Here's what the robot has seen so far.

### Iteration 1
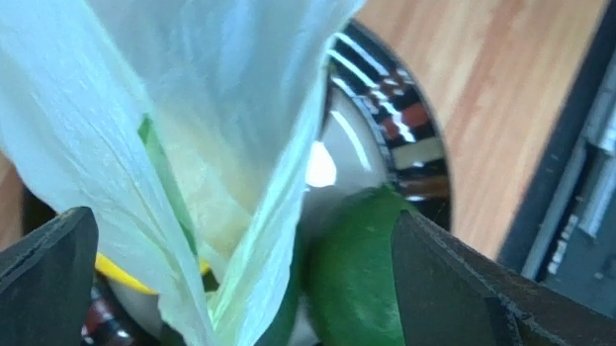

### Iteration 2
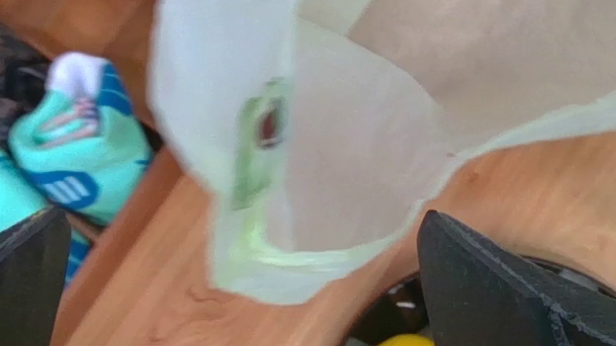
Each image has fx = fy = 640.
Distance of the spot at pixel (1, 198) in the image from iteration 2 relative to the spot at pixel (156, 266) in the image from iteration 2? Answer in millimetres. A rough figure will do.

121

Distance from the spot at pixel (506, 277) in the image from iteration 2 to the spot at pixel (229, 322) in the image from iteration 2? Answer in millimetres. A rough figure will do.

362

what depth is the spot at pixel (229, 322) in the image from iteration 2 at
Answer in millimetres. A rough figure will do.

446

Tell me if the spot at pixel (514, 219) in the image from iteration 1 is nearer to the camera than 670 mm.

yes

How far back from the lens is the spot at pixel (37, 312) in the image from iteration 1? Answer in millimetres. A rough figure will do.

105

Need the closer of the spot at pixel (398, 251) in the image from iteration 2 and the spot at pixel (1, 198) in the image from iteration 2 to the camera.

spot at pixel (1, 198) in the image from iteration 2

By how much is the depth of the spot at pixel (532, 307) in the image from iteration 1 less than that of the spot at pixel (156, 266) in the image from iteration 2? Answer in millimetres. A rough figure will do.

363

